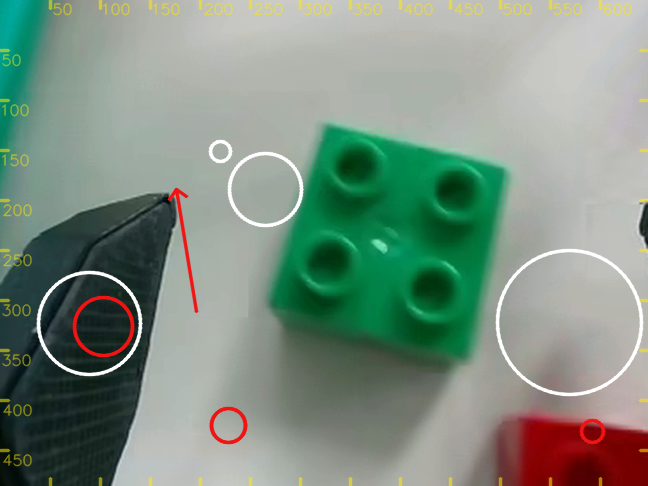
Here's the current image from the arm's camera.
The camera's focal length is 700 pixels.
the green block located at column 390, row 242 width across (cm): 3
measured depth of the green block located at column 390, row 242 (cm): 11
